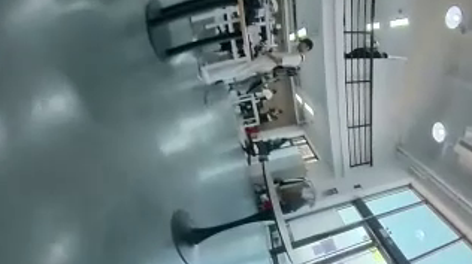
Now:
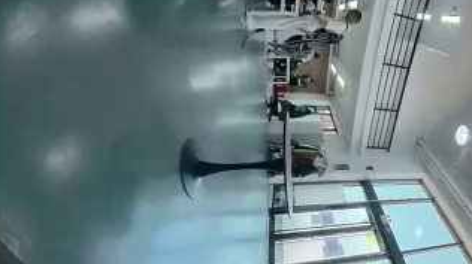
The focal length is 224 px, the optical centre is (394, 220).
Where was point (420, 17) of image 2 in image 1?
[369, 28]
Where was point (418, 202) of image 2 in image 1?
[413, 207]
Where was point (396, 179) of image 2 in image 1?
[386, 190]
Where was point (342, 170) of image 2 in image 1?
[332, 195]
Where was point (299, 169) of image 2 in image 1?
[289, 205]
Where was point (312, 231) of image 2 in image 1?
[317, 262]
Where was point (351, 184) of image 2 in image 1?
[343, 206]
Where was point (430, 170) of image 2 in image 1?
[417, 173]
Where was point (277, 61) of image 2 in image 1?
[242, 105]
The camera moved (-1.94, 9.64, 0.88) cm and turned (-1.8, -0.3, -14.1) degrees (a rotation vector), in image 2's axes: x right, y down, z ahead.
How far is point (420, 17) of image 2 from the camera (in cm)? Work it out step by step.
Same point in image 1: (369, 28)
Lens distortion: too large to triangulate
Estimated depth ≈ 434.7 cm
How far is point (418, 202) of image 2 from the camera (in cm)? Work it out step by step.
Same point in image 1: (413, 207)
Lens distortion: small
Without the rotation = (413, 207) rotated by (1.8, 0.3, 14.1) degrees = (418, 205)
Disparity in y = 205 − 202 = 3 px, too small to triangulate
Estimated depth ≈ 594.5 cm
